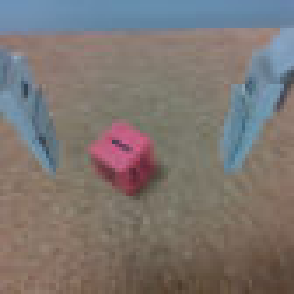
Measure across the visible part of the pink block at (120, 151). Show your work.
Actual size ≈ 4.5 cm
Edge pixels: (103, 134), (145, 176)
Apparent size = √((145 - 103)² + (176 - 134)²) = 59 px
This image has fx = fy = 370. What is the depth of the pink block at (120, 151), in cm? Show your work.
Depth = focal length · actual size / apparent size = 370 · 4.5 / 59 = 28.2 cm
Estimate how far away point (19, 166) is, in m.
0.31
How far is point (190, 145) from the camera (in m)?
0.31
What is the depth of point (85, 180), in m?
0.30
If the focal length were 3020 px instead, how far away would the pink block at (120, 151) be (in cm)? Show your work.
Depth = focal length · actual size / apparent size = 3020 · 4.5 / 59 = 230.3 cm
